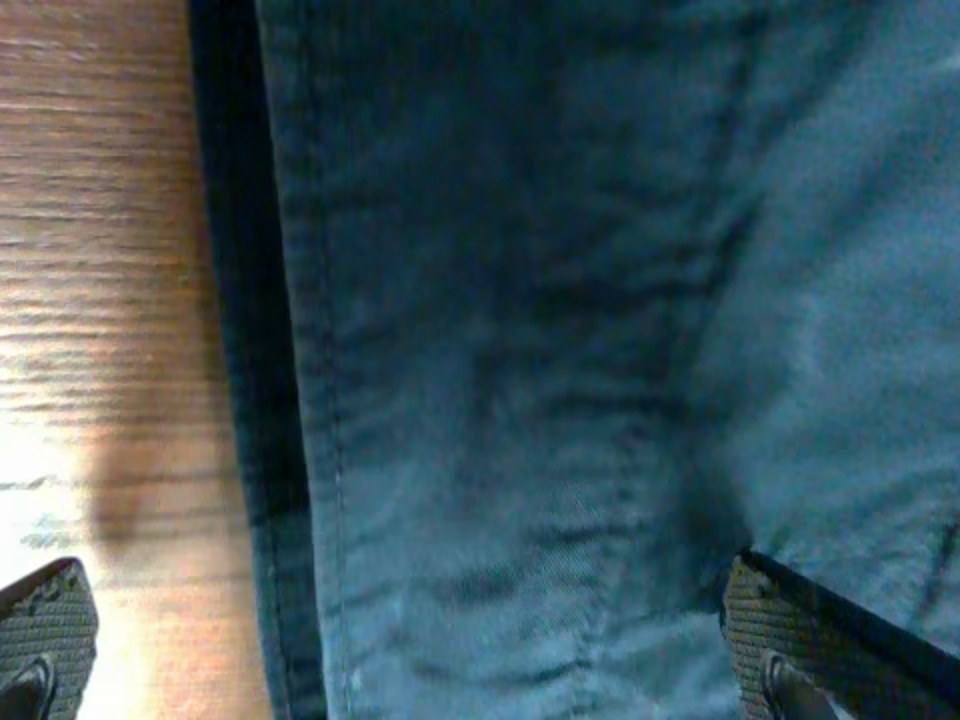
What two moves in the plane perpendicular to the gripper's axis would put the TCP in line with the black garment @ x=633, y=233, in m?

Right by 0.032 meters, up by 0.048 meters

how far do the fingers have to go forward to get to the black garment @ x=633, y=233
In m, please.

Approx. 0.022 meters

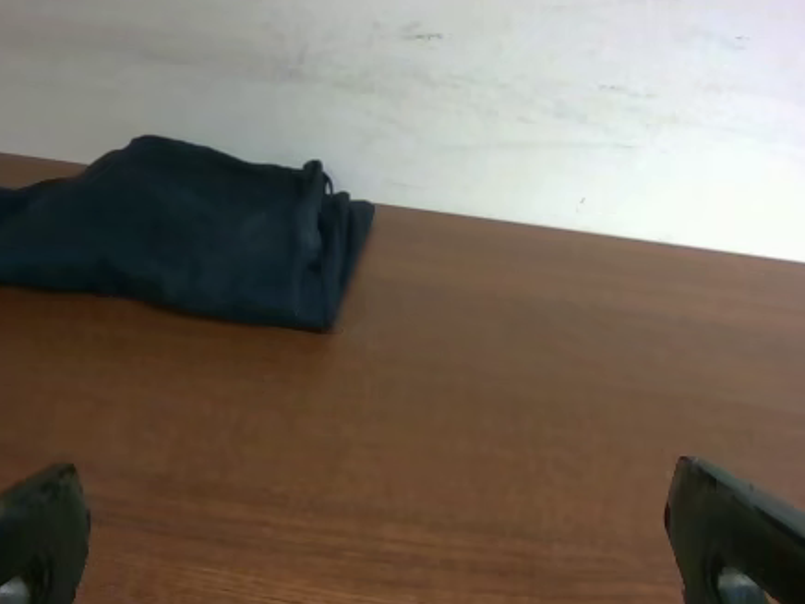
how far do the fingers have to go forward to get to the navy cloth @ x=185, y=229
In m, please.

Approx. 0.352 meters

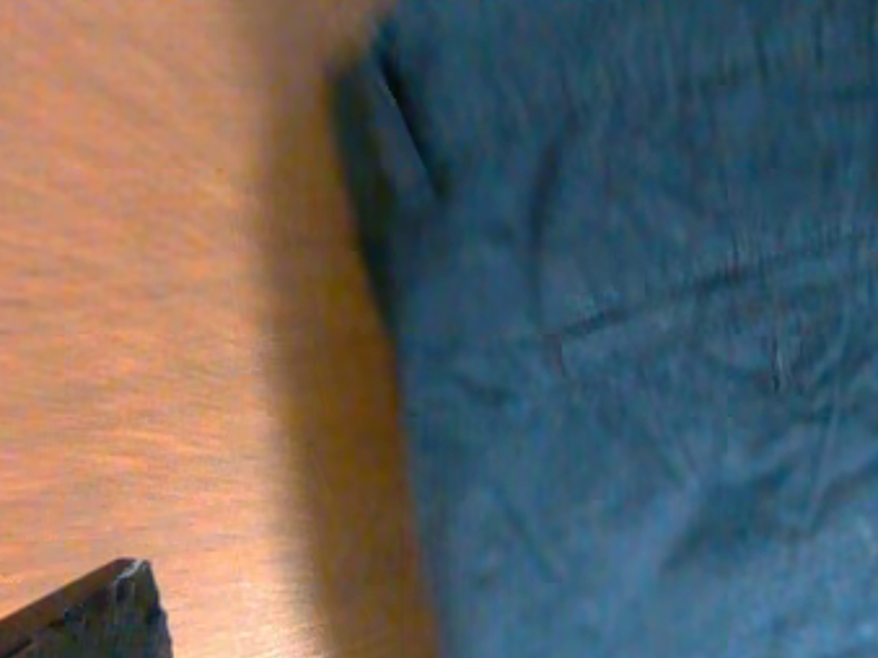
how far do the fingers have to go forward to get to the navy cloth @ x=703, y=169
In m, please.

Approx. 0.169 meters

